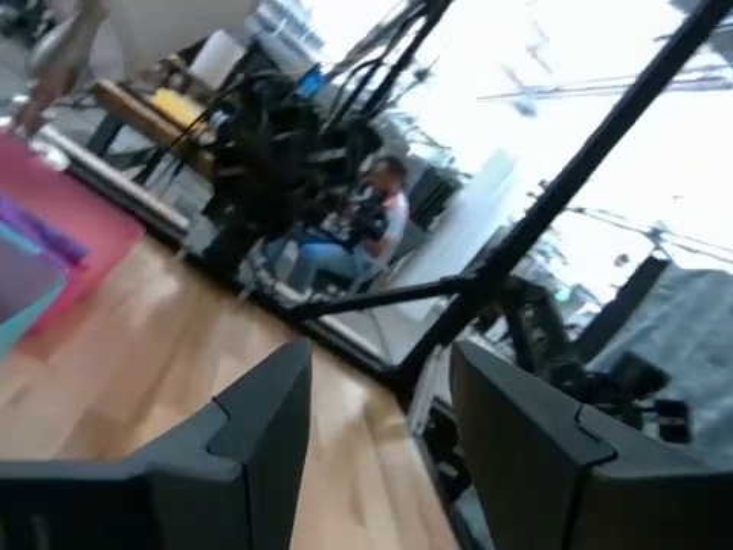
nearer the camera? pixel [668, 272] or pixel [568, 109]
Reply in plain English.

The nearer to the camera, of pixel [668, 272] and pixel [568, 109], is pixel [668, 272].

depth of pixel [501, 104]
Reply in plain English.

The camera depth at pixel [501, 104] is 4.33 meters.

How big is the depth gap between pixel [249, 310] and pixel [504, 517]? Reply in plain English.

Measured from the camera, pixel [249, 310] sits behind pixel [504, 517] by 0.59 meters.

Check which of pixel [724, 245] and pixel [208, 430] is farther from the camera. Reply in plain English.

Of pixel [724, 245] and pixel [208, 430], the one sitting further away is pixel [724, 245].

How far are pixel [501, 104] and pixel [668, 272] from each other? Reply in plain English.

In the real scene, pixel [501, 104] and pixel [668, 272] are separated by 2.36 meters, point to point.

